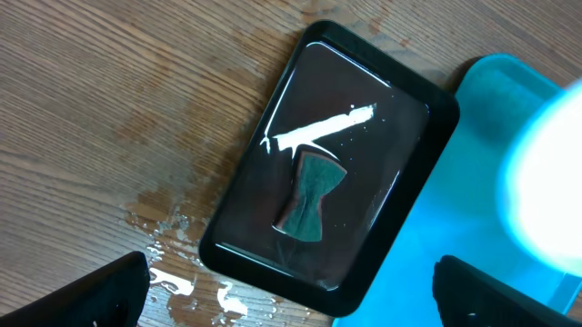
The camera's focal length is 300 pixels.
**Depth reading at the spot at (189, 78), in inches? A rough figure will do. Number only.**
12

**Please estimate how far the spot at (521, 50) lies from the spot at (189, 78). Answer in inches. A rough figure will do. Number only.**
15

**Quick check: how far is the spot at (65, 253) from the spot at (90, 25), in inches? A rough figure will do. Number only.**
9

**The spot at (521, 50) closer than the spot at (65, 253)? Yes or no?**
no

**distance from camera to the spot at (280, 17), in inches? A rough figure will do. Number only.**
12

